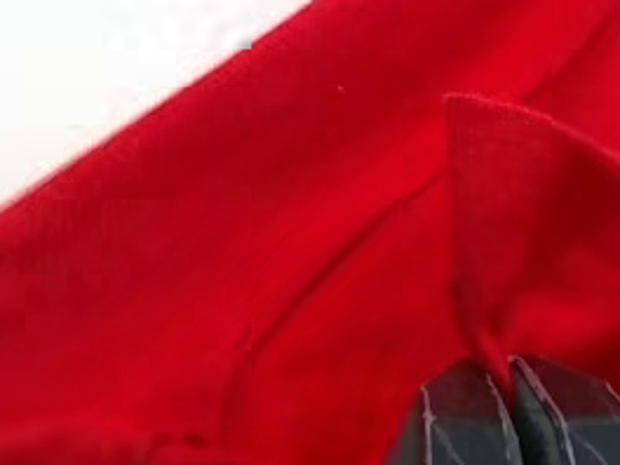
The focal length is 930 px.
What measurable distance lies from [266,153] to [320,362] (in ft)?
0.12

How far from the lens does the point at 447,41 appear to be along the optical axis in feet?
0.50

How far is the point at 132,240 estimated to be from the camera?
0.13 m

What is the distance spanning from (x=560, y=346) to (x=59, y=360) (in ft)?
0.20

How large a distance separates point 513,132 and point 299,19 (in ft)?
0.16

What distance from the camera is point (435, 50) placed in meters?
0.15

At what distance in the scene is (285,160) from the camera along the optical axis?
13.8 centimetres

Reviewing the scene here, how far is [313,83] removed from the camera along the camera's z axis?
144mm

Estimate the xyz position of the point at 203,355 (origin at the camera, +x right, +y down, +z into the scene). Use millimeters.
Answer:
(-13, 16, 118)

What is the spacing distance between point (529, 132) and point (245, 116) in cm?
4.5

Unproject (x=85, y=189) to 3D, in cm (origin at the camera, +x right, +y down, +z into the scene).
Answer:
(-3.1, -0.6, 13.4)

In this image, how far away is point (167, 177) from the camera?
136 mm

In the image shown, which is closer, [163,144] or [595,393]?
[595,393]

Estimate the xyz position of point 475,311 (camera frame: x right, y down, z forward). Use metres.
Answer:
(0.018, 0.009, 0.100)

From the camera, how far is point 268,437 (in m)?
0.11

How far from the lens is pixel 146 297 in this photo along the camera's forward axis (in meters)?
0.12

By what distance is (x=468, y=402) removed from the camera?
0.08 metres

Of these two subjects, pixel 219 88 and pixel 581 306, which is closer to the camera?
pixel 581 306

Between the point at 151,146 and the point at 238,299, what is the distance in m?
0.03

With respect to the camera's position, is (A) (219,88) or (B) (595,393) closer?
(B) (595,393)

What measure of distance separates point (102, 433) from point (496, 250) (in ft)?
0.16
